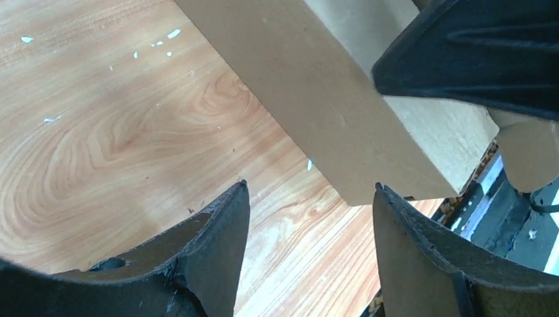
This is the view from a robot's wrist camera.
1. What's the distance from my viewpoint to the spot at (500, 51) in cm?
11.1 centimetres
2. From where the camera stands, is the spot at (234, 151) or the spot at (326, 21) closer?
the spot at (326, 21)
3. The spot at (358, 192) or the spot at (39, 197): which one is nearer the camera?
the spot at (39, 197)
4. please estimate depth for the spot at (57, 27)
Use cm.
19.7 centimetres
